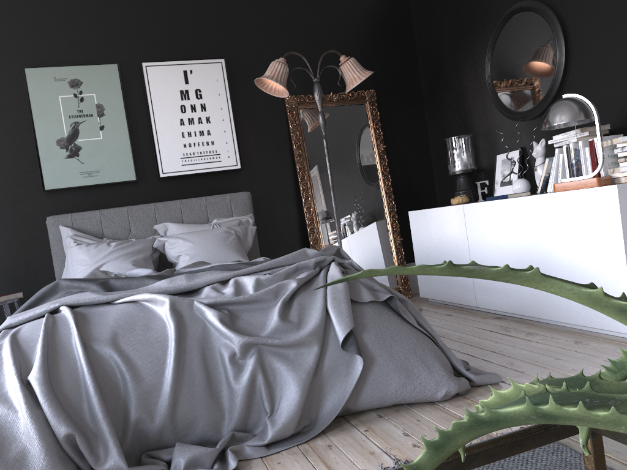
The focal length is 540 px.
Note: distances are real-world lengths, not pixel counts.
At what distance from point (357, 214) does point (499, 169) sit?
1.44 m

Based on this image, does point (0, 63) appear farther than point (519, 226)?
Yes

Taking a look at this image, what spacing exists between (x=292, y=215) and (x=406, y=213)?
1.27 metres

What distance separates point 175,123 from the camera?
5.04 m

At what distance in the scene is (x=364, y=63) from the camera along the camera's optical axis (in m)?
5.68

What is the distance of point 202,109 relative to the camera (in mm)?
5117

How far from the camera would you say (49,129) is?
15.4ft

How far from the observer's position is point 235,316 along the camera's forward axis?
2.55 m

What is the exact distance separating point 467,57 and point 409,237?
1.89 m

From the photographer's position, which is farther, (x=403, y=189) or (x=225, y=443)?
(x=403, y=189)

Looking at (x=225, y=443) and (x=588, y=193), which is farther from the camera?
(x=588, y=193)

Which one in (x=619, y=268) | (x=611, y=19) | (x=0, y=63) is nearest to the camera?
(x=619, y=268)

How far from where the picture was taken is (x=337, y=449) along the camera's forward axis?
7.22ft

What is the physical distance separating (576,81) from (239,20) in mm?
3113

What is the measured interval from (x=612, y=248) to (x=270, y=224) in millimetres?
3137

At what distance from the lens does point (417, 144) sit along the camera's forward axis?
5872mm

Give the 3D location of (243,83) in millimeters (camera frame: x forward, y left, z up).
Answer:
(5286, 683, 1581)

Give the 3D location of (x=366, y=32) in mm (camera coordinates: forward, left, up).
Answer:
(5690, -555, 2241)

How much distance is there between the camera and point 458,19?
5.11 meters

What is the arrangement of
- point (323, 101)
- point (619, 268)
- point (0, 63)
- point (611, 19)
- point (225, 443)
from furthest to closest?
1. point (323, 101)
2. point (0, 63)
3. point (611, 19)
4. point (619, 268)
5. point (225, 443)

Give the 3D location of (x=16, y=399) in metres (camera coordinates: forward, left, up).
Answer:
(2.12, 1.16, -0.60)

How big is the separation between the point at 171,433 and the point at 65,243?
2.87 metres

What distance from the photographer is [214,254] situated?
4400 millimetres
